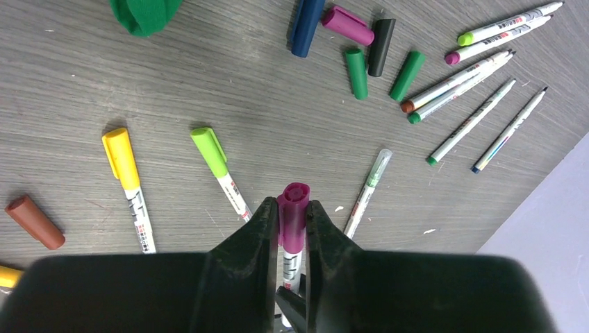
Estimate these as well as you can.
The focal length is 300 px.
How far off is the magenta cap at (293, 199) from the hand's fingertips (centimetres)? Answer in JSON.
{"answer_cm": 2.0}
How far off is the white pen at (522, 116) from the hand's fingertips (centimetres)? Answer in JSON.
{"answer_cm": 39.2}
